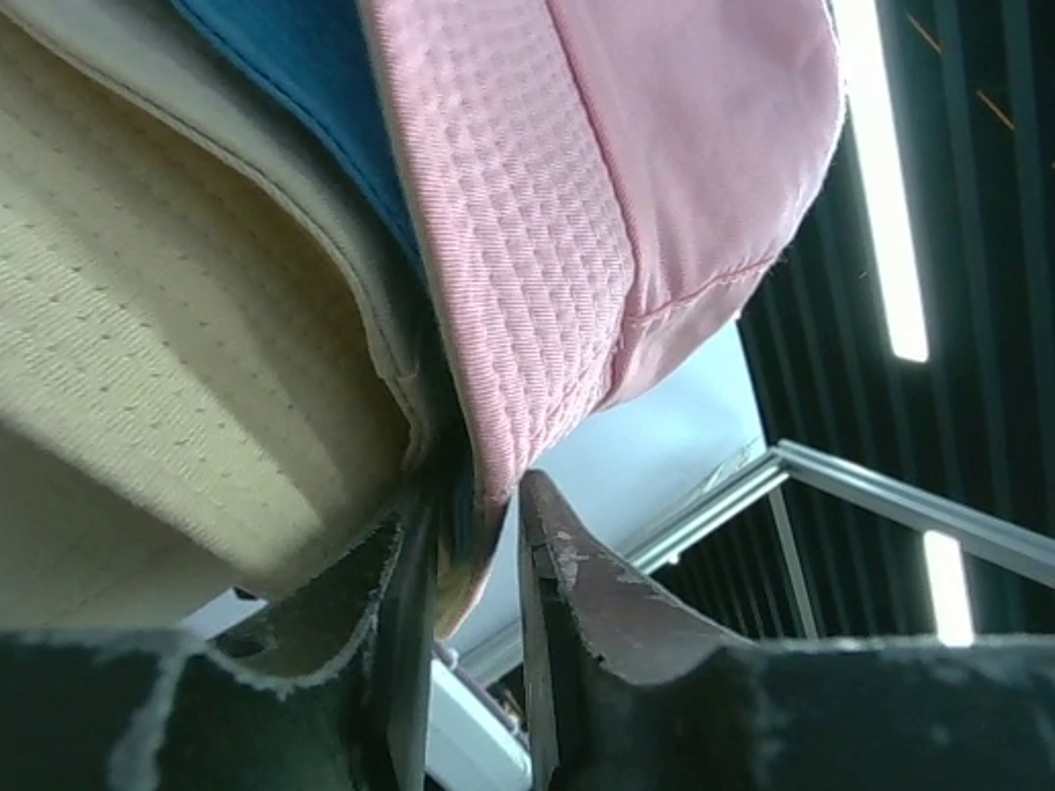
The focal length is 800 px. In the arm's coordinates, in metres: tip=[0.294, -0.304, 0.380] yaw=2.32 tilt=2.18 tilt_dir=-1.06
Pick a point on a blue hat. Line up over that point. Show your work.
Blue hat: at (260, 13)
Where the gripper would land: (474, 481)
Offset right in the picture ~ -0.049 m
Offset up in the picture ~ -0.070 m, ignoring height (the point only appears above the landing spot because of the viewpoint)
Picture right, in the arm's axes = (cos(yaw), sin(yaw)) = (cos(2.32), sin(2.32)) = (-0.681, 0.732)
Picture up, in the arm's axes = (-sin(yaw), cos(yaw)) = (-0.732, -0.681)
Move = offset right * picture right + offset up * picture up = -0.049 * (-0.681, 0.732) + (-0.070) * (-0.732, -0.681) = (0.085, 0.012) m
Goal = tip + move = (0.294, -0.304) + (0.085, 0.012) = (0.379, -0.292) m
Length of the move = sqrt(0.085**2 + 0.012**2) = 0.086 m
Already lined up (within 0.02 m)? 0.086 >= 0.02, so no
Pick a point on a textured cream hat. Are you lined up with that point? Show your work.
Textured cream hat: at (48, 299)
Where the gripper would land: (474, 481)
Offset right in the picture ~ -0.035 m
Offset up in the picture ~ -0.056 m, ignoring height (the point only appears above the landing spot because of the viewpoint)
Picture right, in the arm's axes = (cos(yaw), sin(yaw)) = (cos(2.32), sin(2.32)) = (-0.681, 0.732)
Picture up, in the arm's axes = (-sin(yaw), cos(yaw)) = (-0.732, -0.681)
Move = offset right * picture right + offset up * picture up = -0.035 * (-0.681, 0.732) + (-0.056) * (-0.732, -0.681) = (0.065, 0.013) m
Goal = tip + move = (0.294, -0.304) + (0.065, 0.013) = (0.359, -0.291) m
Length of the move = sqrt(0.065**2 + 0.013**2) = 0.066 m
Lined up (within 0.02 m)? 0.066 >= 0.02, so no
